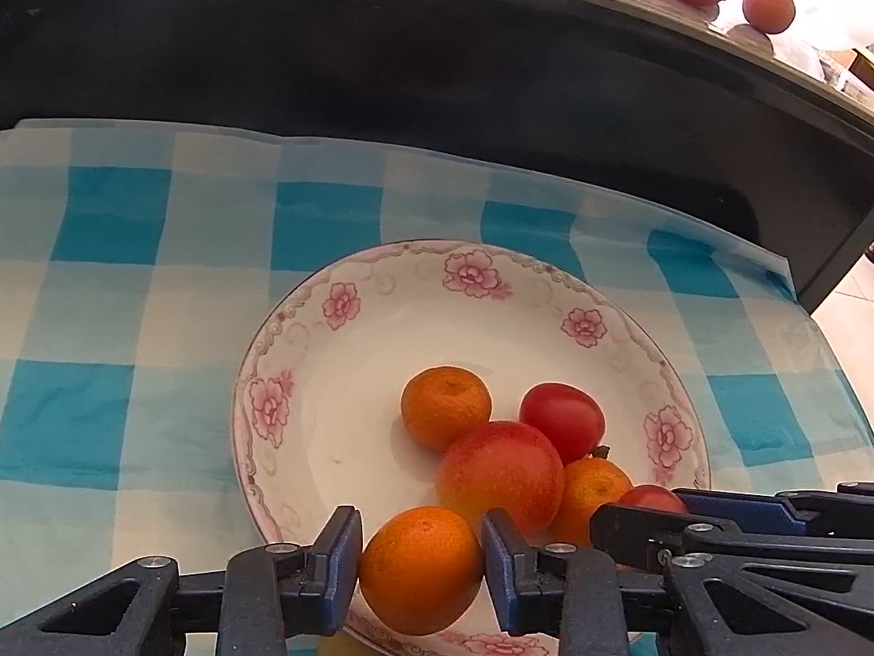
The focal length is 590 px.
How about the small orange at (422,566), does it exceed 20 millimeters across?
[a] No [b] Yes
b
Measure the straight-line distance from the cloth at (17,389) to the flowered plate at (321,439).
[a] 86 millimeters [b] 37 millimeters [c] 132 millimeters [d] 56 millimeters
c
